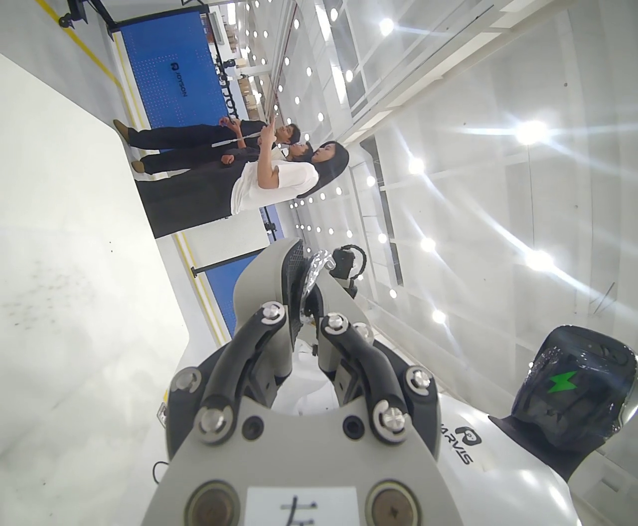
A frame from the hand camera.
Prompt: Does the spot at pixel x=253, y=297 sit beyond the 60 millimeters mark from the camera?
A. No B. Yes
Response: B

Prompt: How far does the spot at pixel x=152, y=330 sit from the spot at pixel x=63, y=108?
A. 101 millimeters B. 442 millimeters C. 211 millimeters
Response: B

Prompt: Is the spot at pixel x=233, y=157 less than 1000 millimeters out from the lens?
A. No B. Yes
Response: A

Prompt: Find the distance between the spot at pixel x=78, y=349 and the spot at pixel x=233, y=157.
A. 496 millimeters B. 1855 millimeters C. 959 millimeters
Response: B

